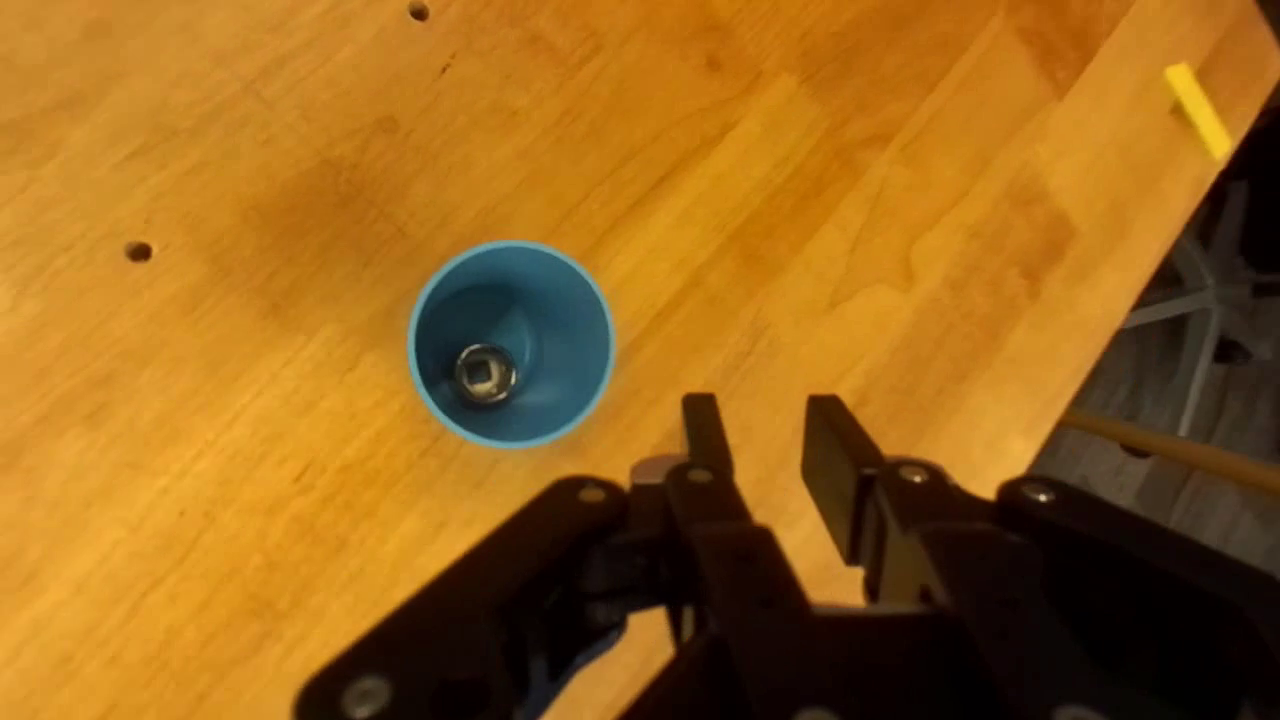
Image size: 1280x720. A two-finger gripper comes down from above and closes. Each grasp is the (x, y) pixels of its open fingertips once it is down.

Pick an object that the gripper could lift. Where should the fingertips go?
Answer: [[510, 461], [535, 232]]

